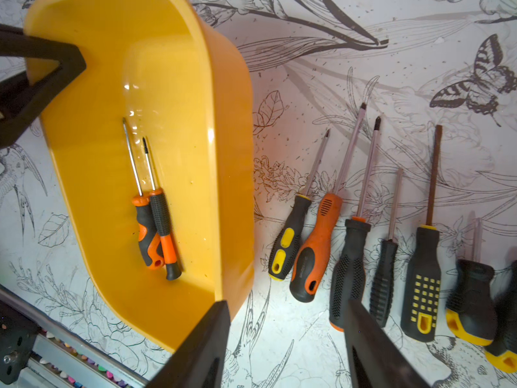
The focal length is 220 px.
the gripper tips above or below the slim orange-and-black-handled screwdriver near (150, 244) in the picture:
below
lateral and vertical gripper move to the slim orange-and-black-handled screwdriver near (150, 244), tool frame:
14.6 centimetres left and 6.3 centimetres down
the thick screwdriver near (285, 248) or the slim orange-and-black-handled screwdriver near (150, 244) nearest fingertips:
the thick screwdriver
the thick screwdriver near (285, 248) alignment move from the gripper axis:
0.2 centimetres left and 5.6 centimetres down
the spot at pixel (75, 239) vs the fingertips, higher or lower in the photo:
higher
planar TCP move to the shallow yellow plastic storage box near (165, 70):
10.3 centimetres left and 9.0 centimetres up
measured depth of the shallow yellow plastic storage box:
18.3 centimetres
